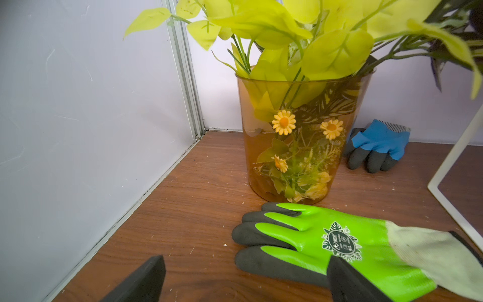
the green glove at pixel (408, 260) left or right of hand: right
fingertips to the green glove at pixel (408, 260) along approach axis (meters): 0.05
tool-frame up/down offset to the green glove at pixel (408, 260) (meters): down 0.07
